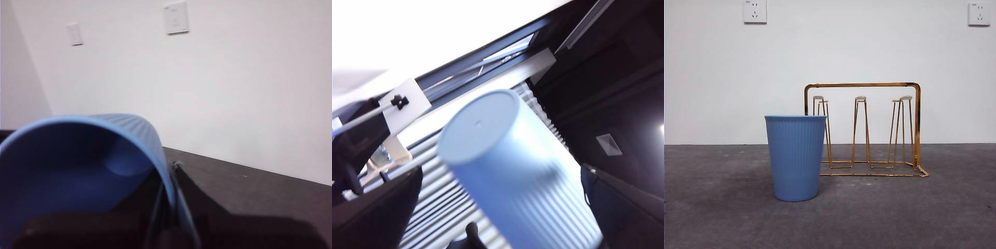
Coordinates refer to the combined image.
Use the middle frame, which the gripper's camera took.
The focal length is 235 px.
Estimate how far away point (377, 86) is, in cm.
128.5
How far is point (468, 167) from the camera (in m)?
0.136
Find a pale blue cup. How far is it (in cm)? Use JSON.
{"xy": [508, 171], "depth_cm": 13.3}
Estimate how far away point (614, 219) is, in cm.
9.6
